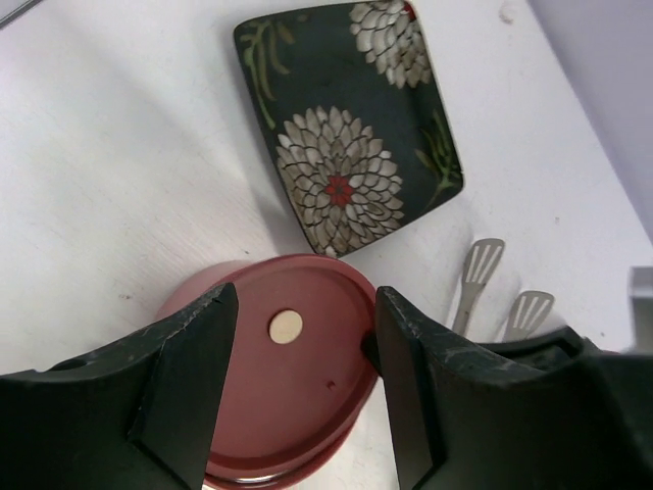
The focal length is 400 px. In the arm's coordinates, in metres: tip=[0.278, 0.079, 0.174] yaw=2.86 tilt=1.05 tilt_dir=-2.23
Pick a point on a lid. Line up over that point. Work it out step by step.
Lid: at (300, 377)
Spot straight below the gripper: (196, 282)
Error right in the picture ≈ 0.055 m
Error up in the picture ≈ -0.060 m
Picture right, in the arm's axes = (cos(yaw), sin(yaw)) = (cos(2.86), sin(2.86)) = (-0.961, 0.278)
Picture up, in the arm's axes = (-sin(yaw), cos(yaw)) = (-0.278, -0.961)
Move = error right * picture right + error up * picture up = 0.055 * (-0.961, 0.278) + (-0.060) * (-0.278, -0.961) = (-0.036, 0.073) m
Goal = tip + move = (0.278, 0.079) + (-0.036, 0.073) = (0.242, 0.152) m
Length of the move = sqrt((-0.036)^2 + 0.073^2) = 0.081 m
Lined up to begin with (within 0.02 m)? 0.081 >= 0.02, so no
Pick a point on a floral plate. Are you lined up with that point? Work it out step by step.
Floral plate: at (341, 82)
Spot straight below the gripper: (196, 282)
Error right in the picture ≈ 0.120 m
Error up in the picture ≈ 0.171 m
Picture right, in the arm's axes = (cos(yaw), sin(yaw)) = (cos(2.86), sin(2.86)) = (-0.961, 0.278)
Picture up, in the arm's axes = (-sin(yaw), cos(yaw)) = (-0.278, -0.961)
Move = error right * picture right + error up * picture up = 0.120 * (-0.961, 0.278) + 0.171 * (-0.278, -0.961) = (-0.163, -0.131) m
Goal = tip + move = (0.278, 0.079) + (-0.163, -0.131) = (0.115, -0.052) m
Length of the move = sqrt((-0.163)^2 + (-0.131)^2) = 0.209 m
Lined up (within 0.02 m)? 0.209 >= 0.02, so no
